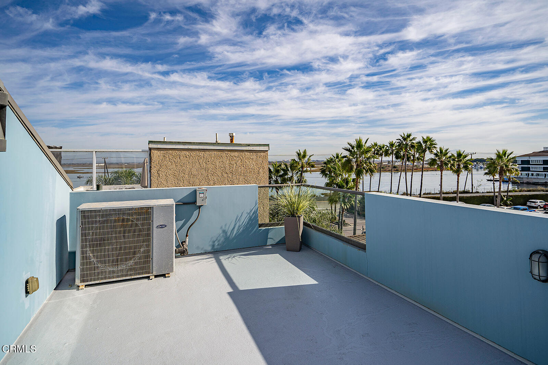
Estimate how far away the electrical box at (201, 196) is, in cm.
443.2
